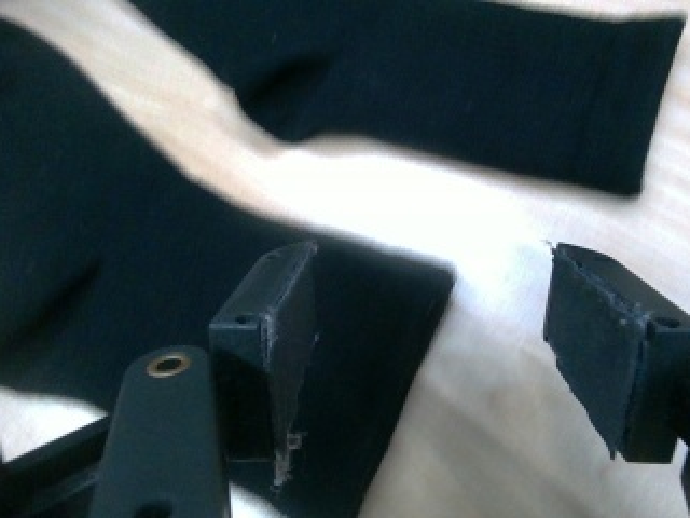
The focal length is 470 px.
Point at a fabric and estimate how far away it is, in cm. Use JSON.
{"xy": [505, 87], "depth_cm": 15.9}
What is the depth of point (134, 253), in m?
0.146
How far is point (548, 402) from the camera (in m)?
0.118
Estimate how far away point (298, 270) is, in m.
0.088
